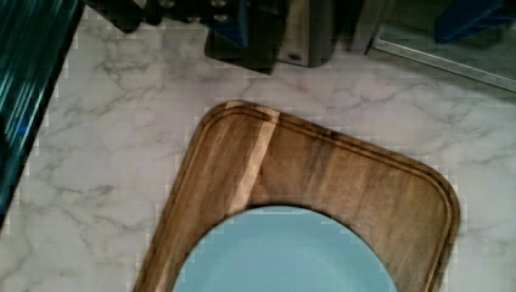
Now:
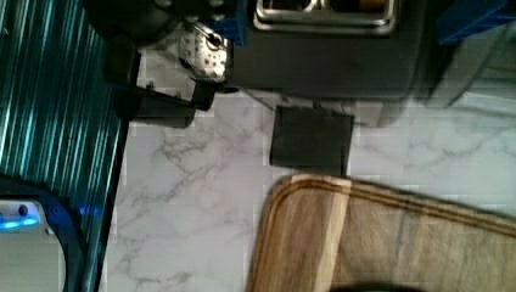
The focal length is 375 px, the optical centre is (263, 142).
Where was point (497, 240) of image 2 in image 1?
[395, 174]
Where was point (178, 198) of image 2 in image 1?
[112, 114]
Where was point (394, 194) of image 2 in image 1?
[315, 128]
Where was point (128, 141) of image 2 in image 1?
[69, 53]
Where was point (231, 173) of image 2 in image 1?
[170, 95]
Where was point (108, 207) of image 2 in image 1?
[38, 115]
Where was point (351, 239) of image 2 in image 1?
[271, 163]
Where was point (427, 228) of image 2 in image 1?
[338, 159]
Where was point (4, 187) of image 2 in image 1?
out of view
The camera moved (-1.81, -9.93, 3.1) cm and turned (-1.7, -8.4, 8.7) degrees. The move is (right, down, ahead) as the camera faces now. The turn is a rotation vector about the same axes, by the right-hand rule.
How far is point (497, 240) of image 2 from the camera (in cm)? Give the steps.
Same point in image 1: (395, 174)
Lens distortion: small
Corrected for the turn = (395, 174) rotated by (1.7, 8.4, -8.7) degrees = (463, 139)
Shift in y = 139 - 240 = -101 px
Pixels from centre = 139 - 142 = -3 px
Depth = (focal length * move down - pixels from centre * move ahead) / shift = (375 * (-9.93) - (-3) * 3.1) / (-101) = (-3723.75 - (-9.3)) / (-101) = -3714.45 / (-101) = 36.8 cm
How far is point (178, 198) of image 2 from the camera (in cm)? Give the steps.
Same point in image 1: (112, 114)
Lens distortion: small
Corrected for the turn = (112, 114) rotated by (1.7, 8.4, -8.7) degrees = (169, 122)
Shift in y = 122 - 198 = -76 px
Pixels from centre = 122 - 142 = -20 px
Depth = (focal length * move down - pixels from centre * move ahead) / shift = (375 * (-9.93) - (-20) * 3.1) / (-76) = (-3723.75 - (-62)) / (-76) = -3661.75 / (-76) = 48.2 cm
